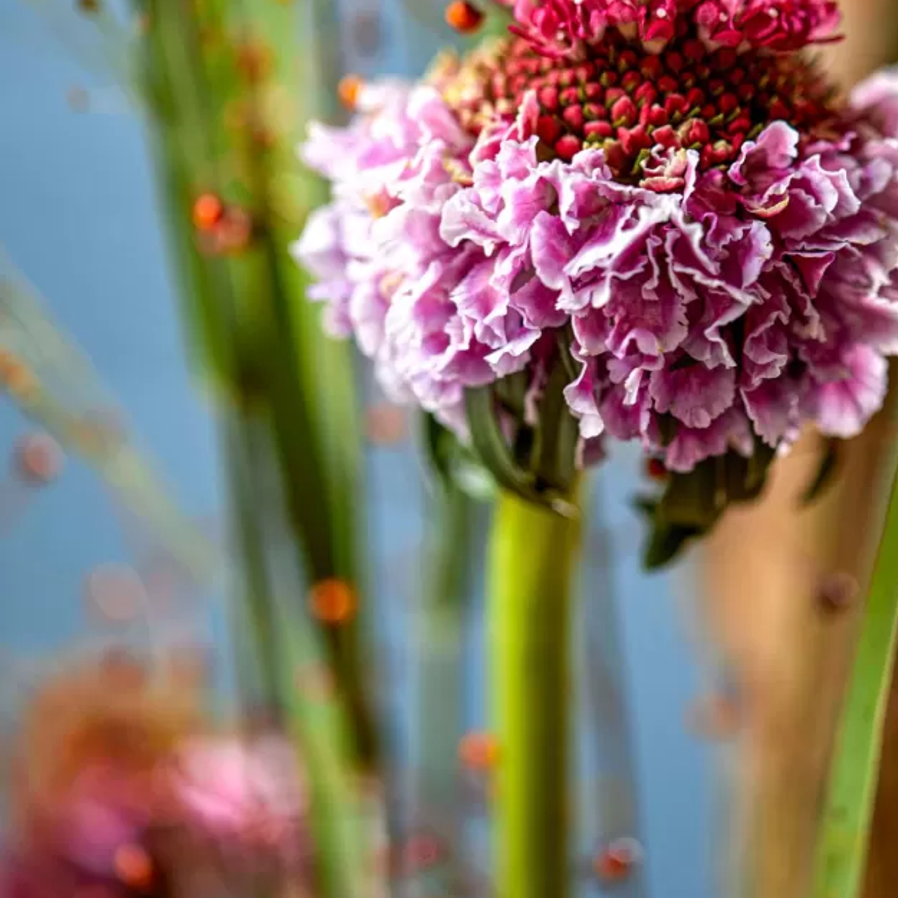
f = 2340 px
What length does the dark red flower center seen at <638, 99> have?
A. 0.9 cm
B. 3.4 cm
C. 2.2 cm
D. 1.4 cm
B
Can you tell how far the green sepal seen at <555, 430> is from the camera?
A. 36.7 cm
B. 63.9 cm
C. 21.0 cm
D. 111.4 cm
C
